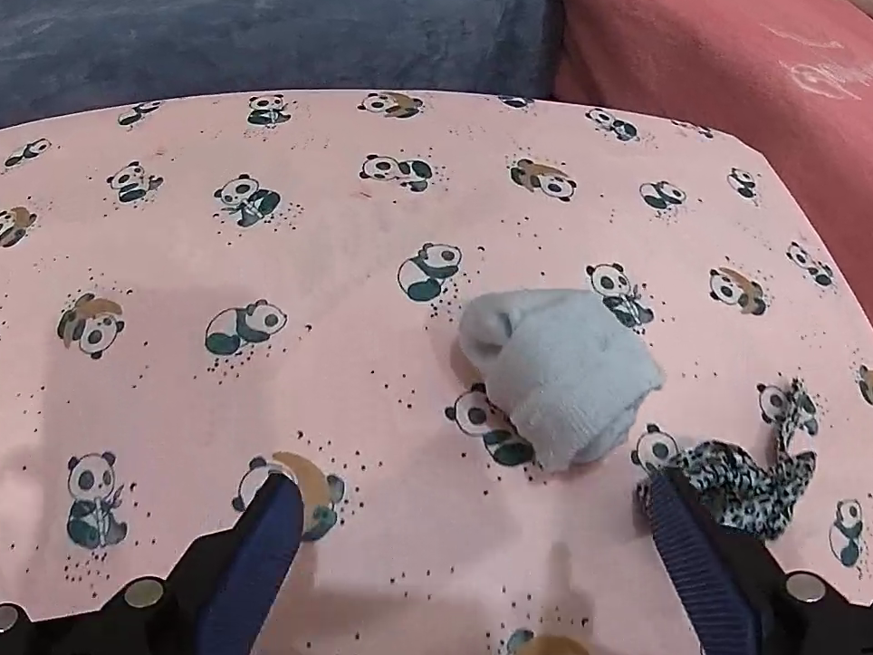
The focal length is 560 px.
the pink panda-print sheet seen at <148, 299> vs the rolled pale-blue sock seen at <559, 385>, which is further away The farther one is the pink panda-print sheet.
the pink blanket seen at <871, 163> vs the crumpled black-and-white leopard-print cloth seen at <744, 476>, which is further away The farther one is the pink blanket.
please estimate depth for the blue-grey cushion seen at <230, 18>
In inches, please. The camera is 14.8in from the blue-grey cushion seen at <230, 18>.
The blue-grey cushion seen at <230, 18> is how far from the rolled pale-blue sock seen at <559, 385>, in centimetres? Around 41.5cm.
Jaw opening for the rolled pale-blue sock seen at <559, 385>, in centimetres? 4.9cm
